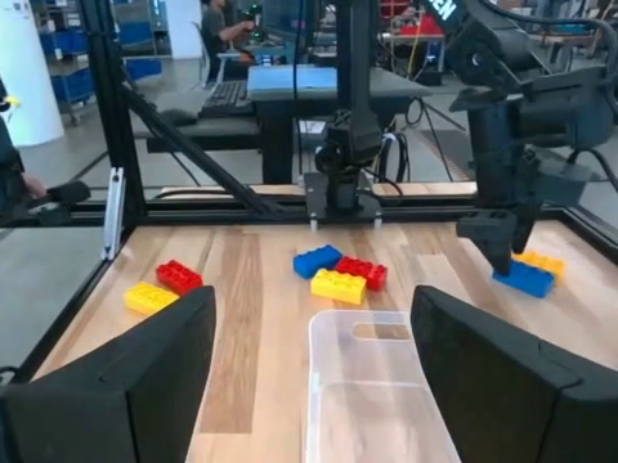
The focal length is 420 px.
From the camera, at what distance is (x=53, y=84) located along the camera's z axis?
180.02 inches

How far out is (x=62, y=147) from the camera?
384.4 centimetres

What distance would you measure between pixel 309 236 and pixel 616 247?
0.437 metres

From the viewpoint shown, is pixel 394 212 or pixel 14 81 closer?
pixel 394 212

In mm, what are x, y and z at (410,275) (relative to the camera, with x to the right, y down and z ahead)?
(137, 61, 584)

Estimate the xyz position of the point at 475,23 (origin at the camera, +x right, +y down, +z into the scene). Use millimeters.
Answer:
(174, -218, 448)

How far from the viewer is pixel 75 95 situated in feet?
15.653

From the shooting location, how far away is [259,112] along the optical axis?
3.441 ft

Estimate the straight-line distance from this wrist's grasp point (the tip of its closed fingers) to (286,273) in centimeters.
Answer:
47.9

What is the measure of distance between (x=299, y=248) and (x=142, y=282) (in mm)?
236

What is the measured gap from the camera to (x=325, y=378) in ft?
1.375

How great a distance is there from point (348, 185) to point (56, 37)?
537.5 centimetres

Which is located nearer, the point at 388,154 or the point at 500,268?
the point at 500,268

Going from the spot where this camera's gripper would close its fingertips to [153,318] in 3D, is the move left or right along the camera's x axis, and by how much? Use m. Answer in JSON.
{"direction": "left", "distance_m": 0.033}

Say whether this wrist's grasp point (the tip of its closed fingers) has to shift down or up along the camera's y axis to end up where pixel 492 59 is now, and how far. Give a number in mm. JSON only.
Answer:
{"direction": "up", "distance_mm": 198}

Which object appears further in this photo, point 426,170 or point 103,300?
point 426,170

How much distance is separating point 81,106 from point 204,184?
16.882ft

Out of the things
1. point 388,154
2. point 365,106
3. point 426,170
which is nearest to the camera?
point 365,106

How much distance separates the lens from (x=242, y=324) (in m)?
0.490

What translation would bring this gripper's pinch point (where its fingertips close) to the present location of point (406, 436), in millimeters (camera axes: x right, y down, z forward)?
(81, 158, 254)

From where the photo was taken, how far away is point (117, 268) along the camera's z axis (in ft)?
1.940

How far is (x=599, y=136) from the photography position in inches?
16.71

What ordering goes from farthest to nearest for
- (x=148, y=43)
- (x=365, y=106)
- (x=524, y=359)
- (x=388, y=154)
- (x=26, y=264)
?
(x=148, y=43), (x=26, y=264), (x=388, y=154), (x=365, y=106), (x=524, y=359)

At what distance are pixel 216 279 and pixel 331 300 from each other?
0.528ft

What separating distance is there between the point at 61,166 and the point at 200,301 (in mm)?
3942

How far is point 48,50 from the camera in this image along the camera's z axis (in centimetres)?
460.3

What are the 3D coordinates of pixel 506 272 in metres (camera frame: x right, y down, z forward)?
(0.243, 0.050, 0.535)
